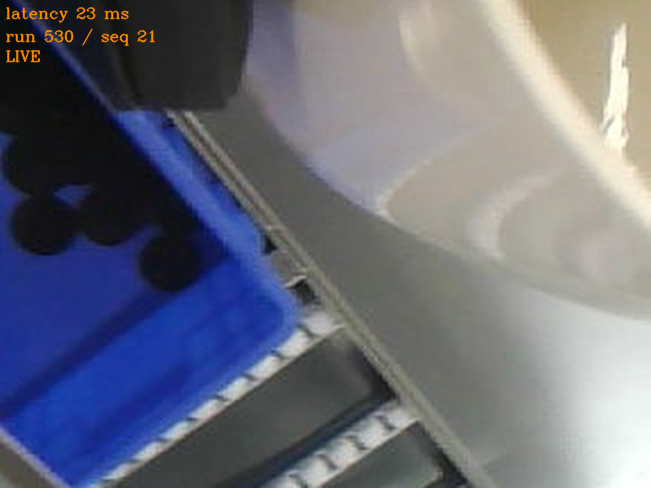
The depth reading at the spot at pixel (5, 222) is 89.9 cm.
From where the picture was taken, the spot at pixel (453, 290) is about 131.0 cm away.
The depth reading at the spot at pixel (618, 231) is 8.8 cm.
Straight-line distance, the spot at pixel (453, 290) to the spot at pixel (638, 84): 114.2 cm.
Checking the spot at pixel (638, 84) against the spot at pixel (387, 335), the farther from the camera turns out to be the spot at pixel (387, 335).
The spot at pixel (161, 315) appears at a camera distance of 91.7 cm.
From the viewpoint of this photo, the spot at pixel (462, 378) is 137.9 cm away.
